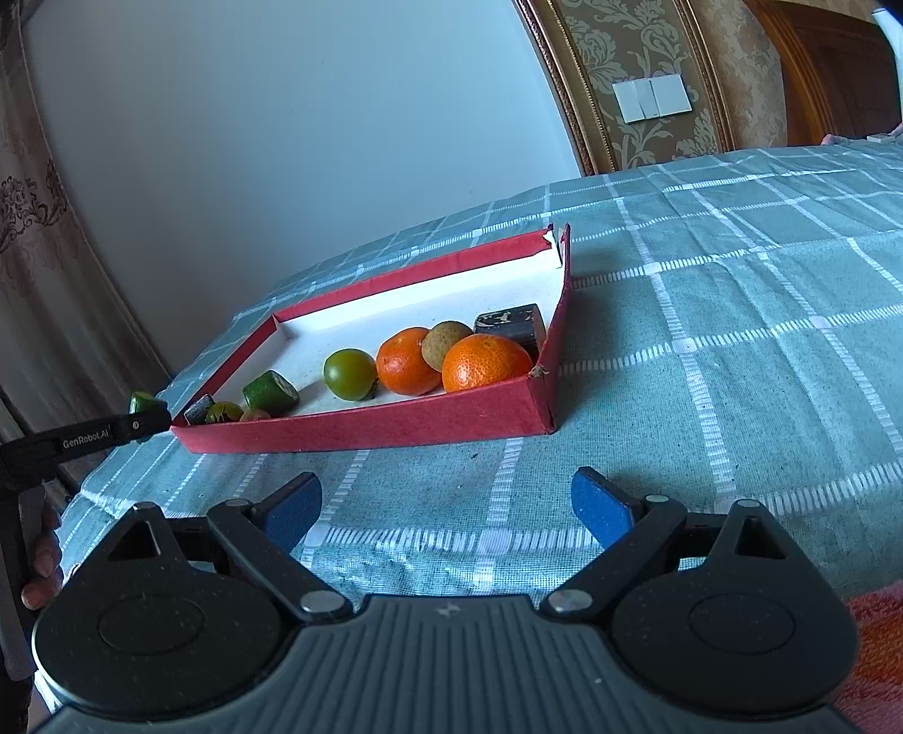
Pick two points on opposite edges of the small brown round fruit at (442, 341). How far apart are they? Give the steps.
True size ≈ 2.8 cm
Edge pixels: (426, 361), (459, 322)
Size in pixels = √((459 − 426)² + (361 − 322)²) = 51 px
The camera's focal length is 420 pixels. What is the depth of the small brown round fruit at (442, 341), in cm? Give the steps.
Distance = focal length × true size ÷ size in pixels = 420 × 2.8 ÷ 51 = 23.1 cm
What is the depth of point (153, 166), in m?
0.786
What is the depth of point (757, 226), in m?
0.272
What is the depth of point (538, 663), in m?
0.044
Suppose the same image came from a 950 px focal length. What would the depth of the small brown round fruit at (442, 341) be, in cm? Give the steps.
Distance = focal length × true size ÷ size in pixels = 950 × 2.8 ÷ 51 = 52.2 cm
